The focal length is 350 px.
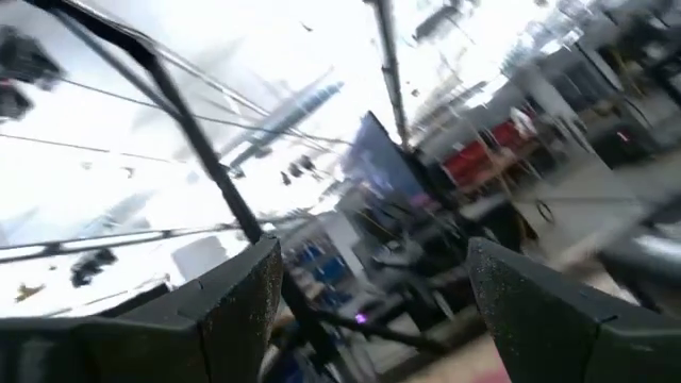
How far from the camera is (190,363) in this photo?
0.188 ft

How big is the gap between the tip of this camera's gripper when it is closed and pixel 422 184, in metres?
1.25

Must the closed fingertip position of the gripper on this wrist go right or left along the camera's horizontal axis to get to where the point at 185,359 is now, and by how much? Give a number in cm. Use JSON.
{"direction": "left", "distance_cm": 3.6}

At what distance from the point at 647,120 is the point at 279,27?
12.972 ft

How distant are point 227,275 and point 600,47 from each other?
5.01 m

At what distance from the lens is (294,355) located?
1.00 meters

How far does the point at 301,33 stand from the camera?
310.8 centimetres

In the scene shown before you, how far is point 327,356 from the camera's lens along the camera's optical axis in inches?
32.23

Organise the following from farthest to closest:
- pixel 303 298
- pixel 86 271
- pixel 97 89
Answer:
pixel 86 271
pixel 97 89
pixel 303 298

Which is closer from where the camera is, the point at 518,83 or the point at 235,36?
the point at 235,36

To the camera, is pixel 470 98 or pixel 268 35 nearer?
pixel 268 35

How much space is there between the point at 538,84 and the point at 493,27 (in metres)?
0.89

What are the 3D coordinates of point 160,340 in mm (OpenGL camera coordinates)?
(-26, -21, -49)

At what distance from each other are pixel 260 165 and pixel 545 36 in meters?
3.76

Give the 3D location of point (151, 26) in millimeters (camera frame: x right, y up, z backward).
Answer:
(-1335, 1181, -2414)

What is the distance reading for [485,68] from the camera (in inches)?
167.40

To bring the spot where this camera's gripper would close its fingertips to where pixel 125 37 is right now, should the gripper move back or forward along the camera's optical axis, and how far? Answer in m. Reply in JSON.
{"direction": "forward", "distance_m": 0.774}

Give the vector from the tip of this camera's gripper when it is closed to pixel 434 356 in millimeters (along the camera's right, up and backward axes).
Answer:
(218, -380, -731)

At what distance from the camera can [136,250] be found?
3700 millimetres

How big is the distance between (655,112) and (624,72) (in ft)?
1.74

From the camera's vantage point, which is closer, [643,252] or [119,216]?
[643,252]

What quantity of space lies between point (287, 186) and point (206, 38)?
2.05 m

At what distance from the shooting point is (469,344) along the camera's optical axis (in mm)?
782

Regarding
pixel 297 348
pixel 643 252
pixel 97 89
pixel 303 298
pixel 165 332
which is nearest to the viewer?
pixel 165 332

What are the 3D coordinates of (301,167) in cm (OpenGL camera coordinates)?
(-49.7, 32.8, -437.8)

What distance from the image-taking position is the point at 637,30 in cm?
362.0

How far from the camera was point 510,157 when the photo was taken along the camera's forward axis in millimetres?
4223
